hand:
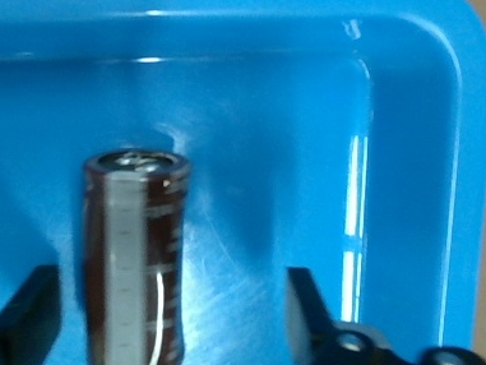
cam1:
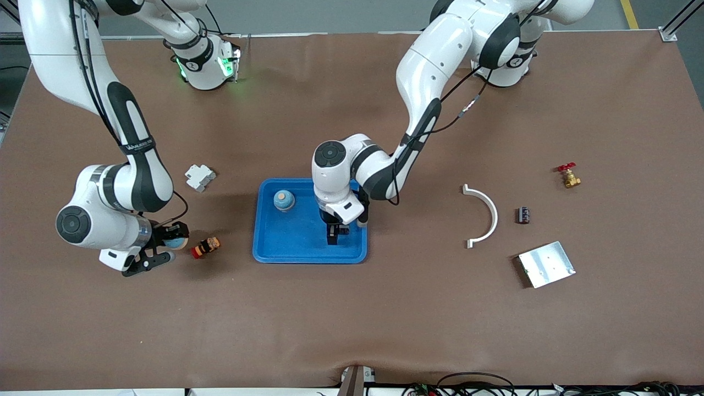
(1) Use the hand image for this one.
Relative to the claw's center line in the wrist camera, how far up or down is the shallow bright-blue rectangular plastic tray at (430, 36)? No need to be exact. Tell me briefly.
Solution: 9 centimetres up in the tool frame.
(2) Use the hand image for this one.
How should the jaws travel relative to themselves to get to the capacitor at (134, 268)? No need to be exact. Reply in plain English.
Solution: Should be 1 centimetre to the left, 3 centimetres up and 3 centimetres back.
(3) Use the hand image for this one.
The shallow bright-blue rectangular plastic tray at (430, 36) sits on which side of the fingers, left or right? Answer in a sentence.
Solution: Pretty sure it's right.
